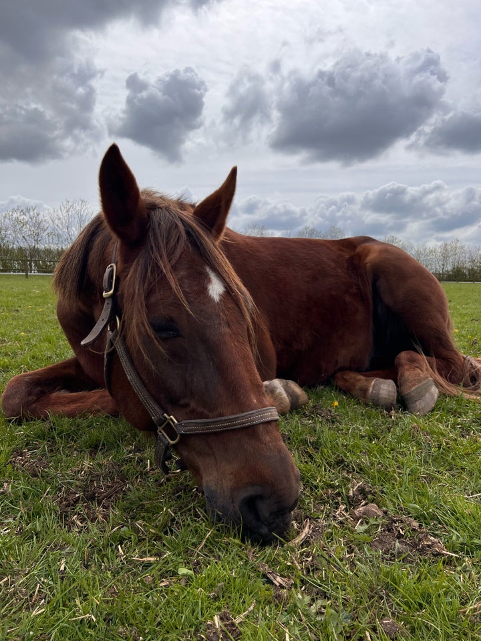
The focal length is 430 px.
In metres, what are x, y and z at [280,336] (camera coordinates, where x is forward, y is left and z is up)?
(4.17, -0.39, -0.16)

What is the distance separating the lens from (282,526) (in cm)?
198

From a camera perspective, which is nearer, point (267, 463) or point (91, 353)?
point (267, 463)

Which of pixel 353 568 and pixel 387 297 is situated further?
pixel 387 297

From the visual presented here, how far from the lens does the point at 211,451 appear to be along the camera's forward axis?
6.84 ft

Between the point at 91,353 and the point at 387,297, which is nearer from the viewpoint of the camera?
the point at 91,353

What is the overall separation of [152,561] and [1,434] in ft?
6.43

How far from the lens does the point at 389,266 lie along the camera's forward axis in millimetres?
4695

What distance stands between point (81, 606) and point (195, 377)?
3.38ft

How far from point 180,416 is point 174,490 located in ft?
1.92

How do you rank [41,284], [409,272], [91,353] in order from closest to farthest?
[91,353] < [409,272] < [41,284]

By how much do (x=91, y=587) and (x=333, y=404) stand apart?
2.65 m

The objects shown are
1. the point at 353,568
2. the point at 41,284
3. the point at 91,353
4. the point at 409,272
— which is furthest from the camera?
the point at 41,284

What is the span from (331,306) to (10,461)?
10.4 feet

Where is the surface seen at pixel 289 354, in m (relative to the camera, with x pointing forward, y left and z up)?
(4.25, -0.49, -0.34)

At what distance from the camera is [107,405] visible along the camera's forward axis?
11.5ft

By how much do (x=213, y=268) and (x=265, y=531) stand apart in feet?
4.42

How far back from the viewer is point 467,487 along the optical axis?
2518mm

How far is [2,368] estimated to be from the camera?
5.30 m

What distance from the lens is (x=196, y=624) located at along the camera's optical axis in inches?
62.8

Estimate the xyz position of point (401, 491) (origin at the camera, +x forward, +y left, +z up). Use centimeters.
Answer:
(245, -92, -98)

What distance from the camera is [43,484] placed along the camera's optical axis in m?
2.57

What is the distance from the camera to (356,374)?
440 centimetres
